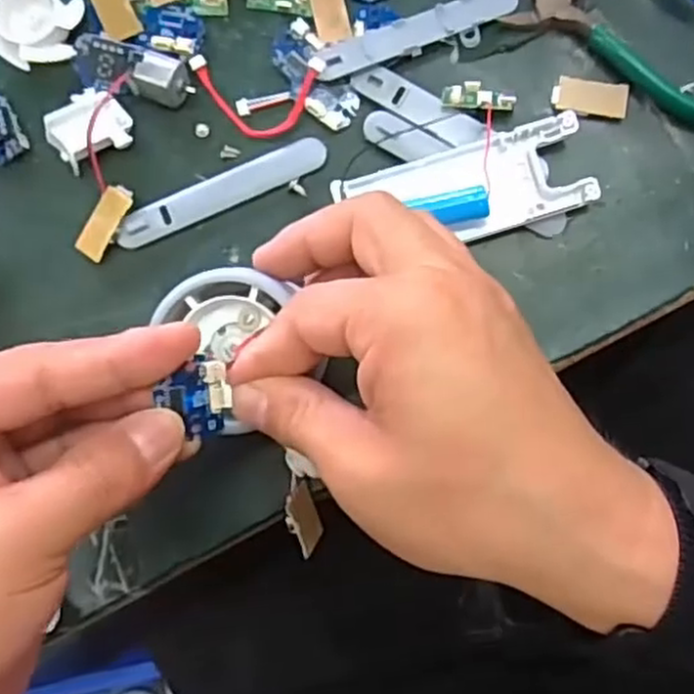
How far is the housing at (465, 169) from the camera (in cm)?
30.7
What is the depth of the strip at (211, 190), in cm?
31.3
